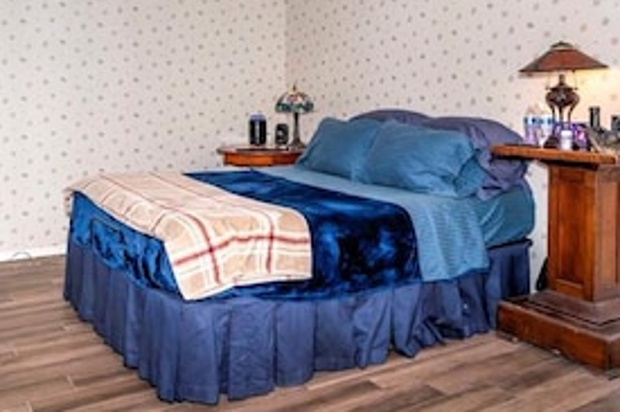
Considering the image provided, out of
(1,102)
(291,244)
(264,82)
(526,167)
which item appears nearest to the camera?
(291,244)

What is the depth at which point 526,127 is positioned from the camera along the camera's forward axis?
3.68 meters

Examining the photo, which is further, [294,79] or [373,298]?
[294,79]

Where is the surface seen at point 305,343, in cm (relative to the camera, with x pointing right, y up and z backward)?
(-2, -56, -296)

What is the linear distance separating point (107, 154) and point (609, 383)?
12.0 feet

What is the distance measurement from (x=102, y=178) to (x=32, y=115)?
1407 millimetres

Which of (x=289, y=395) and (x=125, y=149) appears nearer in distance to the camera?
(x=289, y=395)

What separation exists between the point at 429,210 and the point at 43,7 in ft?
10.4

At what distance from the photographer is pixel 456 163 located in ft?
11.5

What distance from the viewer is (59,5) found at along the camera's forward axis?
4695 millimetres

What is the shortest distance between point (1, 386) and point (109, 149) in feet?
8.23

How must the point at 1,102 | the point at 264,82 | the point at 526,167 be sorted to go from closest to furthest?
the point at 526,167
the point at 1,102
the point at 264,82

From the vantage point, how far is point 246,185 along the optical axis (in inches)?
147

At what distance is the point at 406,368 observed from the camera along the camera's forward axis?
3166mm

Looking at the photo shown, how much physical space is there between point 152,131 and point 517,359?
3.22m

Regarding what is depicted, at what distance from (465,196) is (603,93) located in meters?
0.87

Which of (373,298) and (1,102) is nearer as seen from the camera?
(373,298)

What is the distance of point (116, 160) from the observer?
16.8 ft

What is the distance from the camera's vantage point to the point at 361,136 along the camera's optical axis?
410 cm

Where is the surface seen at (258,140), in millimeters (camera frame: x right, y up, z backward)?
(-429, 552, -5476)

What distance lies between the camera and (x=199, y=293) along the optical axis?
8.66ft

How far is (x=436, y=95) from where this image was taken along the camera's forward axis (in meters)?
4.38

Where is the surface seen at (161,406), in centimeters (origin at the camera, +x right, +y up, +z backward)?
(-58, -76, -275)
